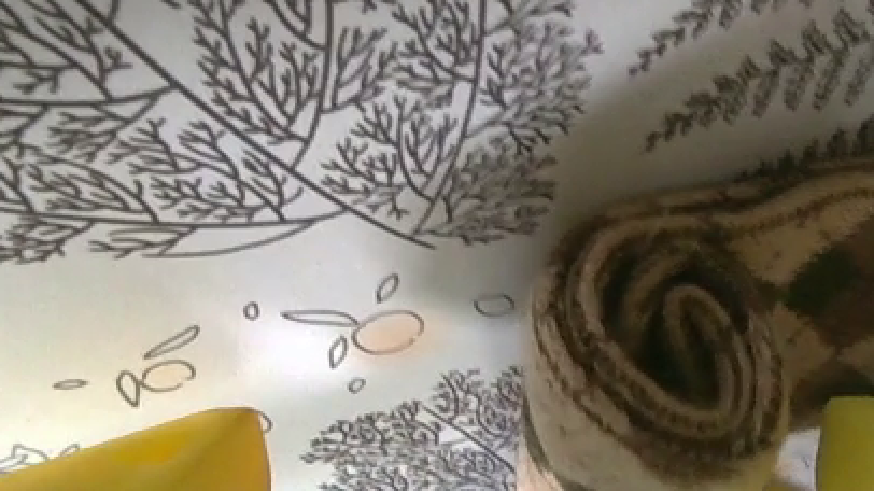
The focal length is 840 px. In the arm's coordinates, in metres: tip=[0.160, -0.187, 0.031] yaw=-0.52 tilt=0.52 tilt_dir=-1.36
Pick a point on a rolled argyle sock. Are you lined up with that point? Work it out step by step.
Rolled argyle sock: at (661, 365)
Going straight down, the gripper lands at: (485, 299)
Offset right in the picture: about 0.015 m
Offset up in the picture: about 0.006 m (measured parallel to the ground, though from here the point appears below the landing spot)
Picture right, in the arm's axes = (cos(yaw), sin(yaw)) = (cos(-0.52), sin(-0.52)) = (0.868, -0.497)
Picture up, in the arm's axes = (-sin(yaw), cos(yaw)) = (0.497, 0.868)
Move = offset right * picture right + offset up * picture up = 0.015 * (0.868, -0.497) + 0.006 * (0.497, 0.868) = (0.016, -0.002) m
Goal = tip + move = (0.160, -0.187) + (0.016, -0.002) = (0.176, -0.189) m
Distance to move = sqrt(0.016^2 + (-0.002)^2) = 0.016 m
Lined up (within 0.02 m)? 0.016 < 0.02, so yes
